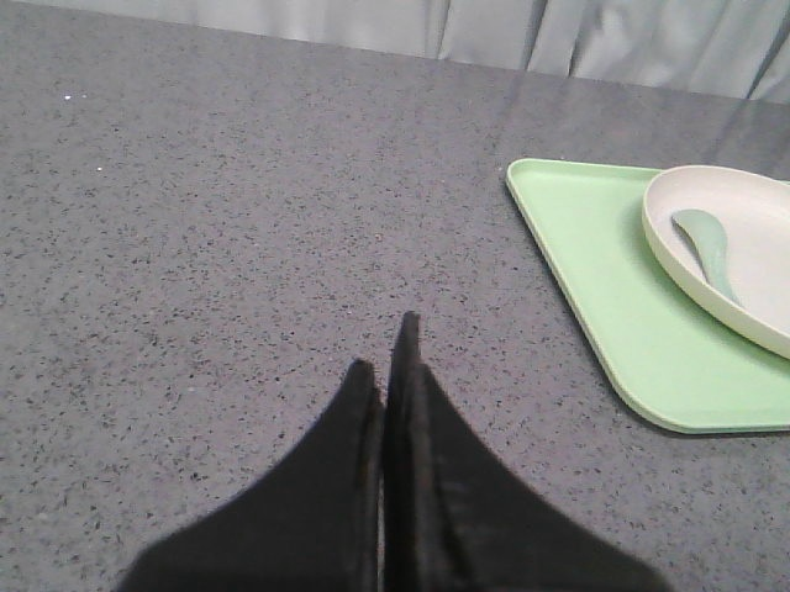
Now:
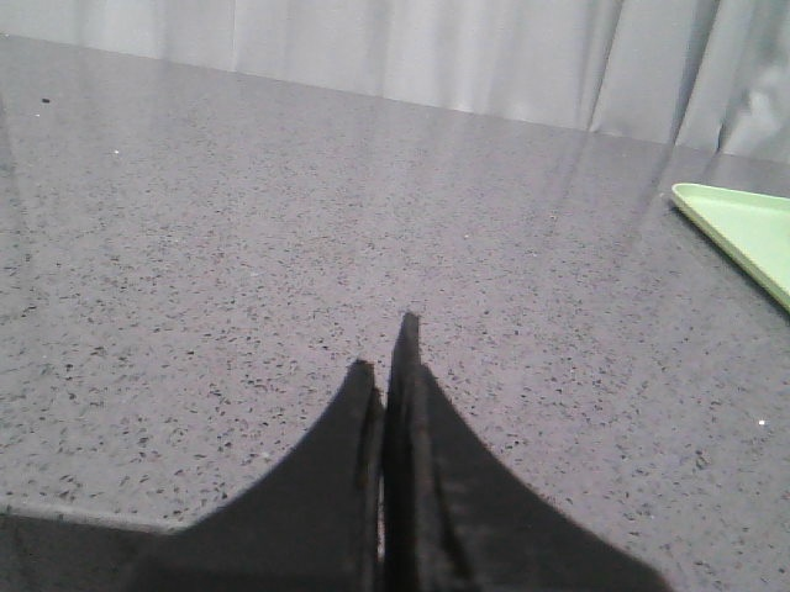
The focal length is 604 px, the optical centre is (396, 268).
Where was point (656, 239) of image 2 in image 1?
[483, 252]
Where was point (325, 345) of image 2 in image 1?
[77, 552]
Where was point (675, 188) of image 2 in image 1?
[510, 168]
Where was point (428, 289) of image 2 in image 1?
[218, 406]
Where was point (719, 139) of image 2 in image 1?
[571, 61]
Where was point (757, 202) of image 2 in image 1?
[593, 170]
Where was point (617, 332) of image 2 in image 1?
hidden
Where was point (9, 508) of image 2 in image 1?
out of view
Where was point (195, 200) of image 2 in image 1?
out of view
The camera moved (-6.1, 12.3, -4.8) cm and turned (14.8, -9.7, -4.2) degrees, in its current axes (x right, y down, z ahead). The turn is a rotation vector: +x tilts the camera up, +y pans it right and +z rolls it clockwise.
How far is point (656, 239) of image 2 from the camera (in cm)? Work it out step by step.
Match in image 1: (483, 252)
Lens distortion: small
With the camera's turn undone = (483, 252) rotated by (-14.8, 9.7, 4.2) degrees = (591, 424)
Disparity in y = 424 - 239 = 185 px
Pixels from centre = 424 - 268 = 156 px
Depth = (focal length * move down - pixels from centre * move ahead) / disparity = (604 * 12.3 - 156 * (-4.8)) / 185 = (7429.2 - (-748.8)) / 185 = 8178 / 185 = 44.2 cm
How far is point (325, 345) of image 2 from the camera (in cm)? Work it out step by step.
Match in image 1: (77, 552)
Lens distortion: small
With the camera's turn undone = (77, 552) rotated by (-14.8, 9.7, 4.2) degrees = (132, 715)
Disparity in y = 715 - 345 = 370 px
Pixels from centre = 715 - 268 = 447 px
Depth = (focal length * move down - pixels from centre * move ahead) / disparity = (604 * 12.3 - 447 * (-4.8)) / 370 = (7429.2 - (-2145.6)) / 370 = 9574.8 / 370 = 25.9 cm
